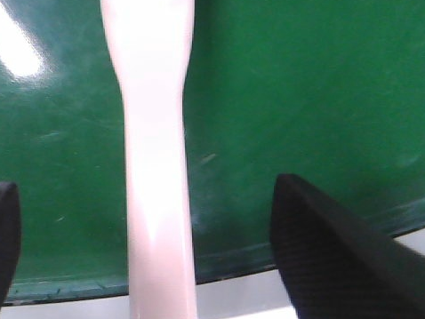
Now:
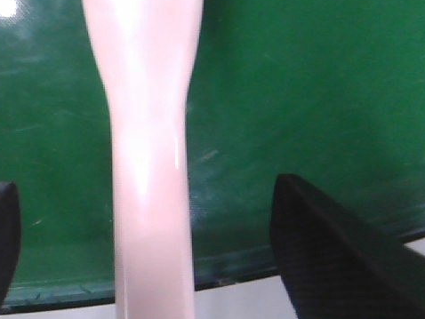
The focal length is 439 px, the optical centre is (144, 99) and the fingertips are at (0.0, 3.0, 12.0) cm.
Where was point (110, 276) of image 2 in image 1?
[124, 272]
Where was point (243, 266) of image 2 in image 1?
[242, 263]
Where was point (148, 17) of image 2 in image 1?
[151, 26]
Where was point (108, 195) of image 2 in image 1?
[122, 194]
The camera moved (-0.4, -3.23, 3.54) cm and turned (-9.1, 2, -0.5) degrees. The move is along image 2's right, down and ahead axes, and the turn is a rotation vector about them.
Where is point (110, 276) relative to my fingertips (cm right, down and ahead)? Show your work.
Same point in image 1: (124, 272)
Lens distortion: small
Corrected for the turn = (124, 272) rotated by (9.1, -2, 0.5) degrees = (109, 196)
Shift in y = 196 − 276 = -80 px
Pixels from centre = 196 − 99 = 97 px
Depth = (focal length × move down − pixels from centre × move ahead) / shift = (439 × (-3.23) − 97 × 3.54) / (-80) = (-1417.97 − 343.38) / (-80) = -1761.35 / (-80) = 22.0 cm
Right of the camera = (x − centre x) × depth / focal length = (110 − 144) × 22.0 / 439 = -1.7 cm
Down from the camera = (y − centre y) × depth / focal length = (276 − 99) × 22.0 / 439 = 8.9 cm
Offset = (right, down, depth) − fingertips = (-1.7, 8.9, 22.0) − (0.0, 3.0, 12.0) = (-1.7, 5.9, 10.0) cm
Between the fingers? no
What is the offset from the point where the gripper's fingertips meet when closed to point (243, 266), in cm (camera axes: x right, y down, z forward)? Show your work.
Same point in image 1: (242, 263)
Lens distortion: small
Corrected for the turn = (242, 263) rotated by (9.1, -2, 0.5) degrees = (221, 187)
Shift in y = 187 − 266 = -79 px
Pixels from centre = 187 − 99 = 88 px
Depth = (focal length × move down − pixels from centre × move ahead) / shift = (439 × (-3.23) − 88 × 3.54) / (-79) = (-1417.97 − 311.52) / (-79) = -1729.49 / (-79) = 21.9 cm
Right of the camera = (x − centre x) × depth / focal length = (243 − 144) × 21.9 / 439 = 4.9 cm
Down from the camera = (y − centre y) × depth / focal length = (266 − 99) × 21.9 / 439 = 8.3 cm
Offset = (right, down, depth) − fingertips = (4.9, 8.3, 21.9) − (0.0, 3.0, 12.0) = (4.9, 5.3, 9.9) cm
Between the fingers? no
